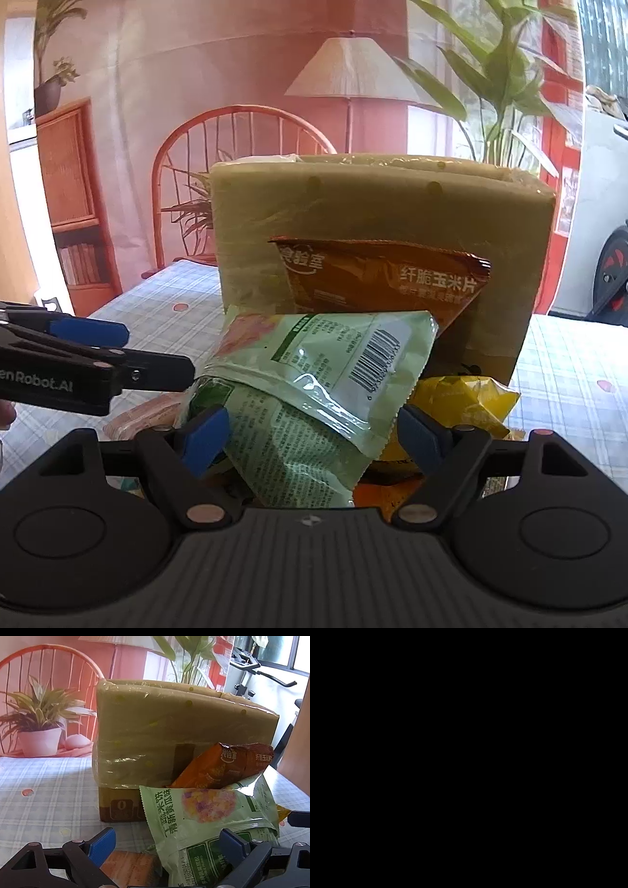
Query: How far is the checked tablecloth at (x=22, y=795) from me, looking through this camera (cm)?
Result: 34.3
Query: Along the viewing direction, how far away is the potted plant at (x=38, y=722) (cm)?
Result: 50.3
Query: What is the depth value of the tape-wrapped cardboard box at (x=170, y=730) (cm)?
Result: 26.2
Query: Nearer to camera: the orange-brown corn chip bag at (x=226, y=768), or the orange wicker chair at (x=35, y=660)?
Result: orange-brown corn chip bag
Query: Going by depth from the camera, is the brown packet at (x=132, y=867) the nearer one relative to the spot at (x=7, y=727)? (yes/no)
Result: yes
